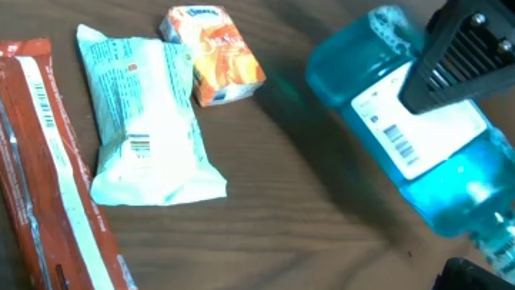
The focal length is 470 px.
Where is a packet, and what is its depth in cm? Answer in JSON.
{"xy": [157, 172], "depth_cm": 24.9}
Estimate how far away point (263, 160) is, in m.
0.334
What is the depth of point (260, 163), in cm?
33.0
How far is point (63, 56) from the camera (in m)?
0.301
